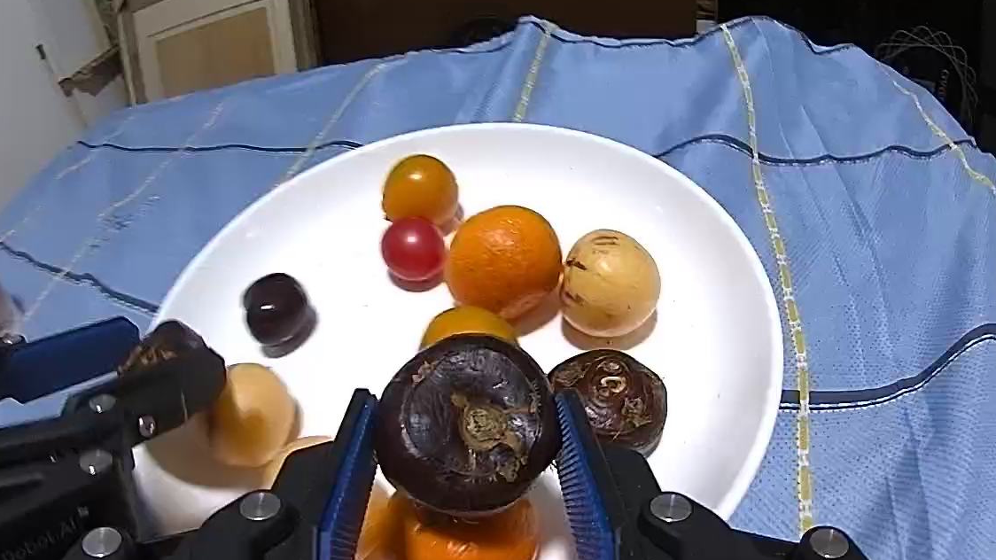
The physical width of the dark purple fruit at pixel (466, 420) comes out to 3.5 cm.
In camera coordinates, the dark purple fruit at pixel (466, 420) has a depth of 10.6 cm.
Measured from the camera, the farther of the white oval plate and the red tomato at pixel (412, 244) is the red tomato.
